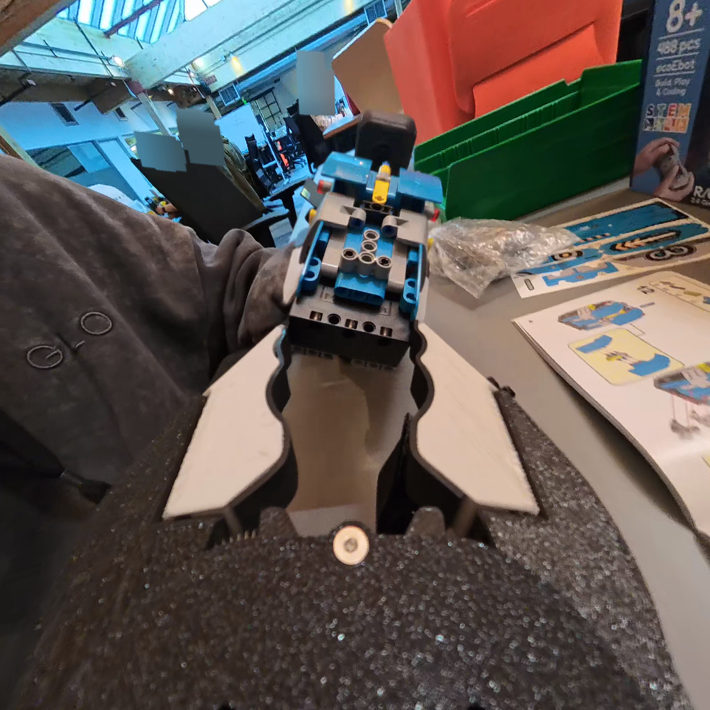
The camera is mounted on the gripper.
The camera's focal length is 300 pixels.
the spot at pixel x=479, y=611 camera distance (mm) = 44
the spot at pixel x=453, y=332/the spot at pixel x=93, y=14 farther from lens = spot at pixel x=93, y=14
the spot at pixel x=99, y=74–the spot at pixel x=93, y=14 distance (mm) = 675
